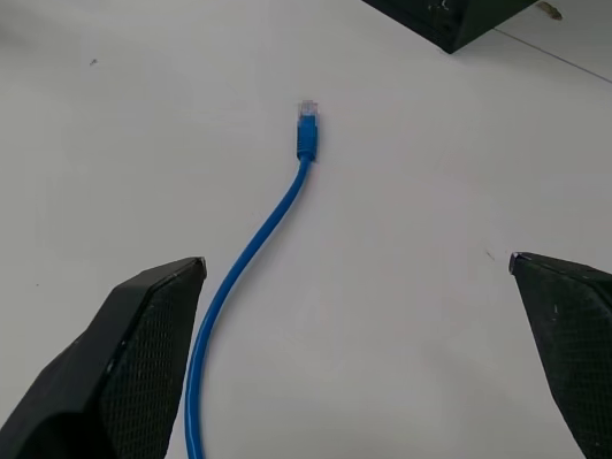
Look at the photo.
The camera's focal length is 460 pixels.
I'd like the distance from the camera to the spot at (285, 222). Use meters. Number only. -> 0.215
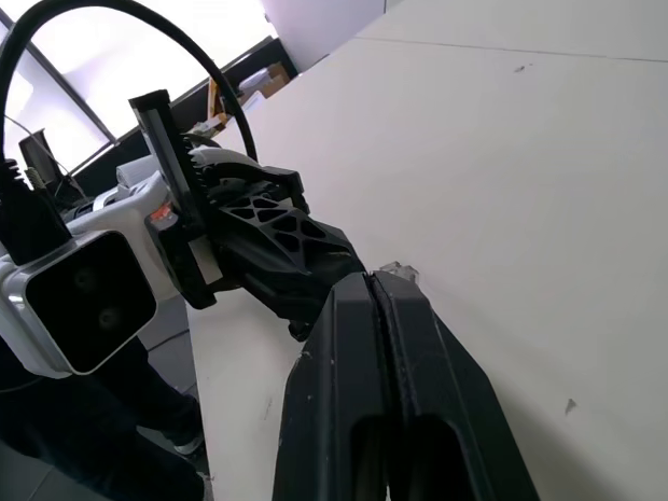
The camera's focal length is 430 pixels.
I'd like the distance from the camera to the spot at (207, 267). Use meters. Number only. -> 0.167
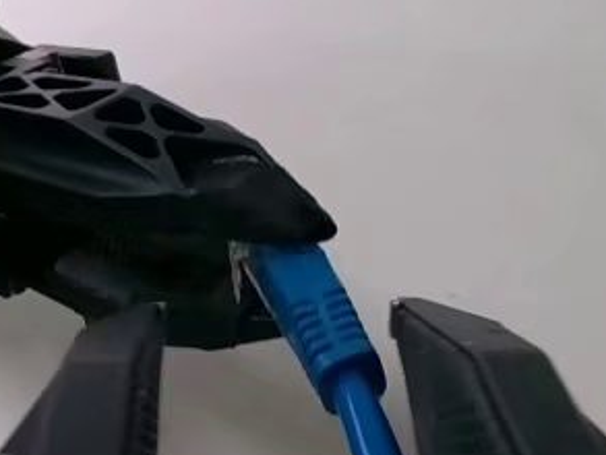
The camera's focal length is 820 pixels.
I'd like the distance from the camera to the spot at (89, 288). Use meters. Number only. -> 0.145
